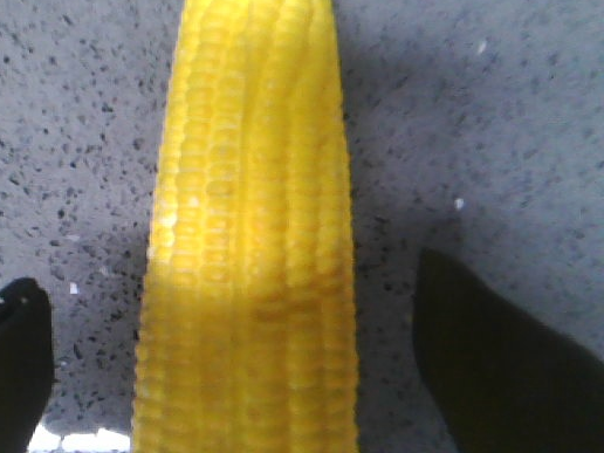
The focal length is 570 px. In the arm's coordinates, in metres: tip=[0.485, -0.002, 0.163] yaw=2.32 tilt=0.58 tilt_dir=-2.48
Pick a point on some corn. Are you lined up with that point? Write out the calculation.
Corn: pixel (246, 359)
Spot straight below the gripper: (239, 316)
Gap right in the picture ≈ 0.001 m
Gap up in the picture ≈ -0.009 m
Picture right, in the arm's axes = (cos(yaw), sin(yaw)) = (cos(2.32), sin(2.32)) = (-0.681, 0.732)
Picture up, in the arm's axes = (-sin(yaw), cos(yaw)) = (-0.732, -0.681)
Move = gap right × picture right + gap up × picture up = 0.001 × (-0.681, 0.732) + (-0.009) × (-0.732, -0.681) = (0.006, 0.007) m
Target = tip + move = (0.485, -0.002) + (0.006, 0.007) = (0.491, 0.005) m
Distance to move = √(0.006² + 0.007²) = 0.009 m
Lined up (within 0.02 m)? 0.009 < 0.02, so yes
